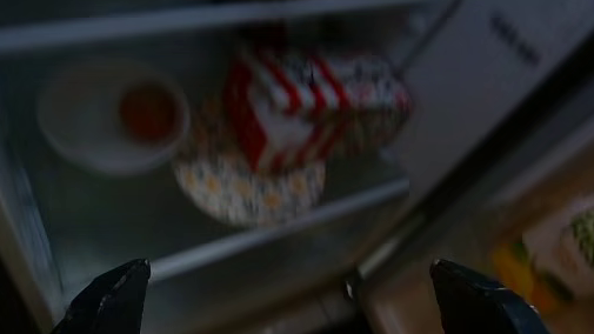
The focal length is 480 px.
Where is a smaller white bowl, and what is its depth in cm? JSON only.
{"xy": [111, 117], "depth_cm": 52.0}
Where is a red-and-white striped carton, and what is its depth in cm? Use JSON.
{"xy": [307, 100], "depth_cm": 48.7}
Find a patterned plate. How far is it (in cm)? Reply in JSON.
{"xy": [247, 184], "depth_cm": 55.0}
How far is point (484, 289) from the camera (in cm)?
8.8
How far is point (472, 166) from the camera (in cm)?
53.7
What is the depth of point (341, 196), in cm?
58.3
